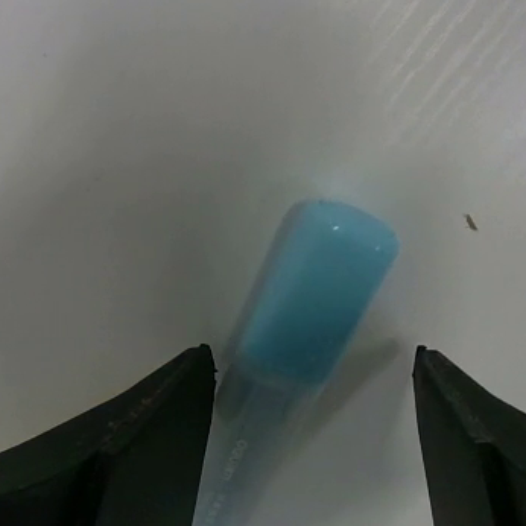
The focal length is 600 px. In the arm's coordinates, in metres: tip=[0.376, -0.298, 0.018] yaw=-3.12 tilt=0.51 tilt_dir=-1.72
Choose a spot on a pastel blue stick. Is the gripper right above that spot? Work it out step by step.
Pastel blue stick: at (307, 304)
Going straight down, the gripper lands at: (311, 363)
Gap right in the picture ≈ -0.002 m
Gap up in the picture ≈ 0.021 m
Picture right, in the arm's axes = (cos(yaw), sin(yaw)) = (cos(-3.12), sin(-3.12)) = (-1.000, -0.022)
Picture up, in the arm's axes = (-sin(yaw), cos(yaw)) = (0.022, -1.000)
Move = gap right × picture right + gap up × picture up = -0.002 × (-1.000, -0.022) + 0.021 × (0.022, -1.000) = (0.002, -0.021) m
Target = tip + move = (0.376, -0.298) + (0.002, -0.021) = (0.378, -0.319) m
Length of the move = √(0.002² + (-0.021)²) = 0.021 m
Lined up (within 0.02 m)? 0.021 ≥ 0.02, so no
